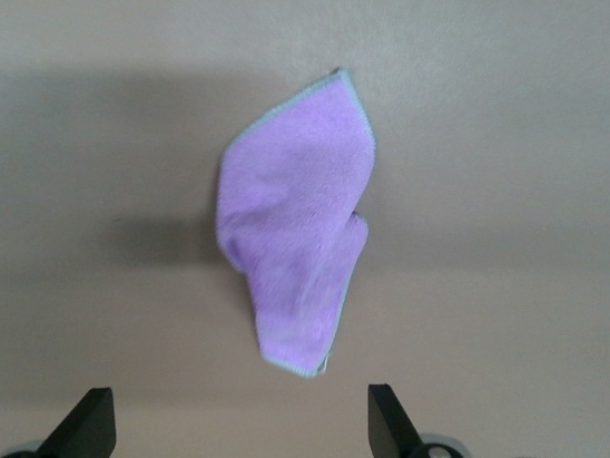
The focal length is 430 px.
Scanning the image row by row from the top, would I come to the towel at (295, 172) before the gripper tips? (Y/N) Y.
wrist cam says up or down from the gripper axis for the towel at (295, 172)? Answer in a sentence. It has to go up to point at the towel.
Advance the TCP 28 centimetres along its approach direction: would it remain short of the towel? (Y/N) N.
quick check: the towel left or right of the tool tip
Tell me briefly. Right, judging by the image.
